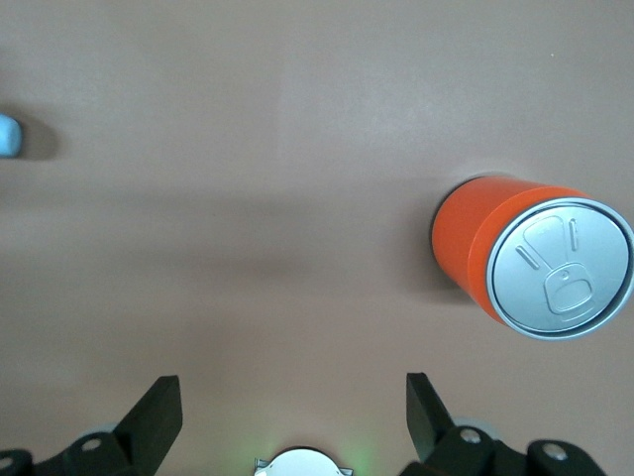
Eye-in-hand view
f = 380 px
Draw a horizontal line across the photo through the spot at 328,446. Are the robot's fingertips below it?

no

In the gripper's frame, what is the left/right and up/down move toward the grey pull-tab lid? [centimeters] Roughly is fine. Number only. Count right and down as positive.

[+28, -1]

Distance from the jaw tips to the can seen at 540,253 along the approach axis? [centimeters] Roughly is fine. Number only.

25

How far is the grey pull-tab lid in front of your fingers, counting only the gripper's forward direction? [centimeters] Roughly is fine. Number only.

25

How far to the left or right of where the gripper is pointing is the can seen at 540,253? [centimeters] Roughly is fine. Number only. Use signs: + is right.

+25

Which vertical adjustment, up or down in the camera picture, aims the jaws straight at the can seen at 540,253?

up

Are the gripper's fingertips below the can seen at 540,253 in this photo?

yes

